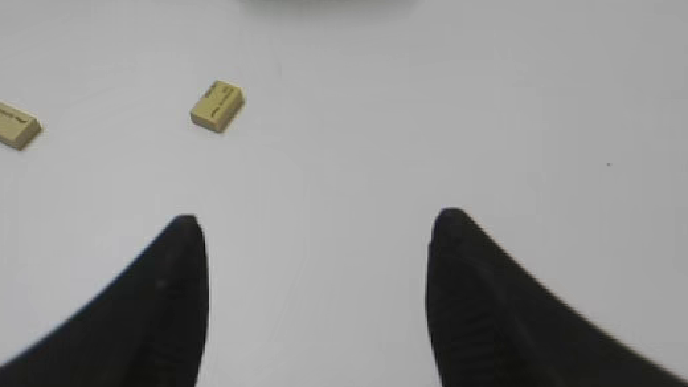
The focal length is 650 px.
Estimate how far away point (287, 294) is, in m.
0.348
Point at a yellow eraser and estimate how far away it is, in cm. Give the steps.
Position in the image: (222, 101)
Endpoints: (203, 126), (233, 86)
Size in pixels = sqrt((233 - 203)**2 + (126 - 86)**2) = 50 px
Real size ~ 3.3 cm
Distance from the camera = focal length * real size / size in pixels = 650 * 3.3 / 50 = 42.9 cm
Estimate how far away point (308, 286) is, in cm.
35.1
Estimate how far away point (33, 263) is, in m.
0.364
